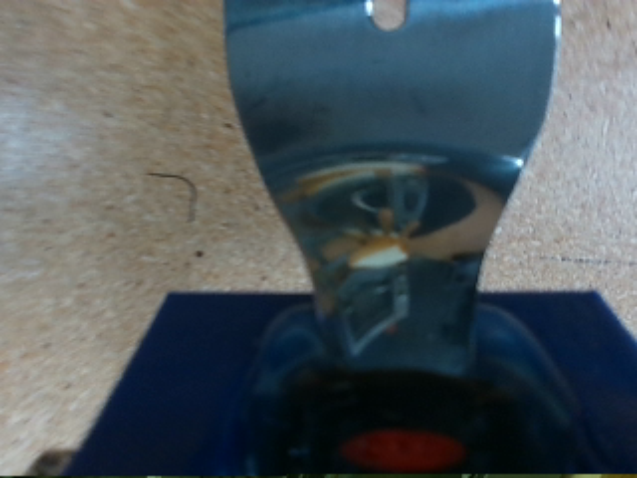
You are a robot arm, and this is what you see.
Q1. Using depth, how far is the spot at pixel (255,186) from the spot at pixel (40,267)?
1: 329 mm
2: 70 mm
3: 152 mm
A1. 2

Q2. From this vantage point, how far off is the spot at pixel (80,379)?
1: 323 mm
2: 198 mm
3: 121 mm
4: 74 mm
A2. 2

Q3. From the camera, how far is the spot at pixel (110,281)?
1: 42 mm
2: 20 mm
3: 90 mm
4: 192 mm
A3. 4

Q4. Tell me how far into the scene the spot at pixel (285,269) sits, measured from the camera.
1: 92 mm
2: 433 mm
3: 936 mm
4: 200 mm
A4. 4

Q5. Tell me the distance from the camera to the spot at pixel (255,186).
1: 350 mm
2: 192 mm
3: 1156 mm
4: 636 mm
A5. 2

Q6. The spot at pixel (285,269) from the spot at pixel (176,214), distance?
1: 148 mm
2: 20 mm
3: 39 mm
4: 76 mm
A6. 3

